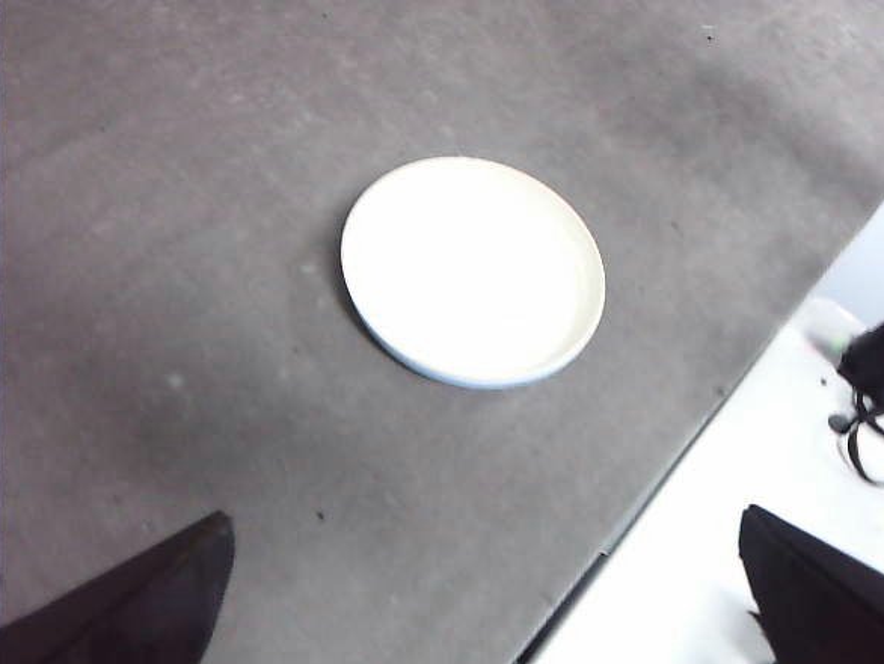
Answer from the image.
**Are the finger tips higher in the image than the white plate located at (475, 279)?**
no

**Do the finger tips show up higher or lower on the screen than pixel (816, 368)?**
lower

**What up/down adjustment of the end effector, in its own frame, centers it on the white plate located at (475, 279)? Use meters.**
down 0.056 meters

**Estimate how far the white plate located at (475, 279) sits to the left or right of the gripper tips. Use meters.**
left 0.012 meters

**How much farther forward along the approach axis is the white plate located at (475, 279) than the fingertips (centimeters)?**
approx. 42.3 centimeters

